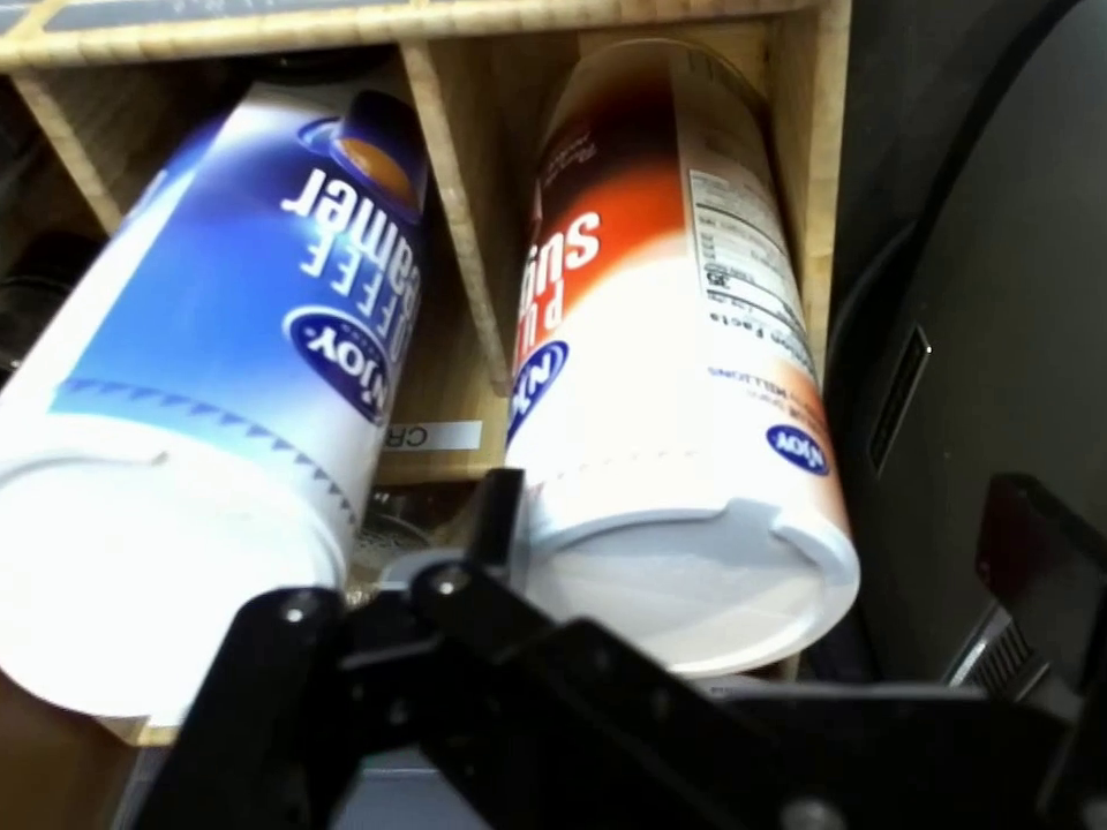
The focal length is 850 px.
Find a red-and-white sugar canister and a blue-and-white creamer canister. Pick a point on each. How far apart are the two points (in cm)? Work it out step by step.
Red-and-white sugar canister: at (672, 289), depth ≈ 18.4 cm
Blue-and-white creamer canister: at (224, 289), depth ≈ 17.5 cm
Gap across the image ≈ 9.4 cm
Depth gap = 18.4 - 17.5 = 0.9 cm
Straight-line distance = √(gap across the image² + depth gap²) = √(9.4² + 0.9²) = 9.4 cm
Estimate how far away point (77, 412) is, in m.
0.15
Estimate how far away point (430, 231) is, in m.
0.25
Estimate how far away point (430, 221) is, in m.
0.25
